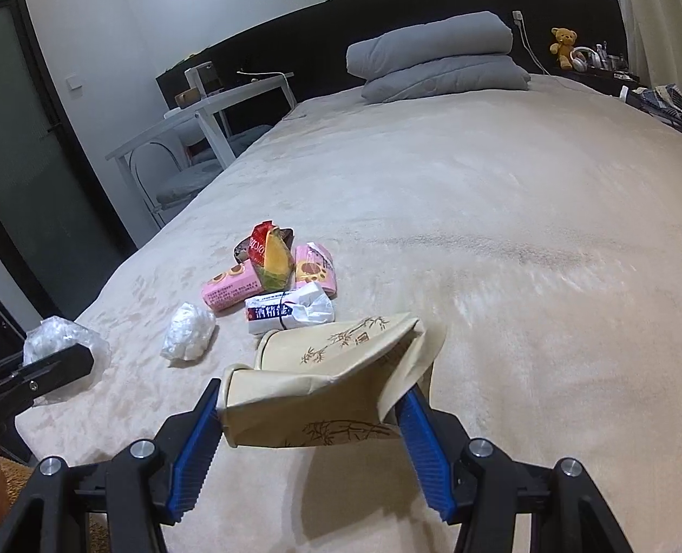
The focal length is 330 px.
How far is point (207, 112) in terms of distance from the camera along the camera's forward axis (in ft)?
3.290

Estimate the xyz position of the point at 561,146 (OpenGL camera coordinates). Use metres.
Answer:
(0.386, 0.231, -0.452)

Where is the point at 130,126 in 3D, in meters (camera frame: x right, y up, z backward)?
(-1.246, 0.958, -1.584)

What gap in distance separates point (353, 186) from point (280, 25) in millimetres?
1696

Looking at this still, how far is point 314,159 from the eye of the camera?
2.242 feet

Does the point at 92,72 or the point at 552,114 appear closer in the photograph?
the point at 552,114

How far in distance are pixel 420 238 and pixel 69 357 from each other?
31.9cm

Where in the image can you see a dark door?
(5,149)

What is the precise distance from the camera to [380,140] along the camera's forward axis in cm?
68.0

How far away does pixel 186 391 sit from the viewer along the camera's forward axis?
0.842ft

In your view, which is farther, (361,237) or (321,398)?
(361,237)

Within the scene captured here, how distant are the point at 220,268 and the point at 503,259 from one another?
1.059 ft

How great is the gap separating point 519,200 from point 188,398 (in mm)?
408

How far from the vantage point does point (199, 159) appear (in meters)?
1.667

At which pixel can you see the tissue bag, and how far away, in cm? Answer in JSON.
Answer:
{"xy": [59, 339], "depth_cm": 13.1}

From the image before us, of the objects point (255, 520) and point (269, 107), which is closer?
point (255, 520)

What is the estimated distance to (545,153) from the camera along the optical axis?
0.437 m

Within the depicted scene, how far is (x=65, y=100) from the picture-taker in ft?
3.626

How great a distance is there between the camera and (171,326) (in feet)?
0.906
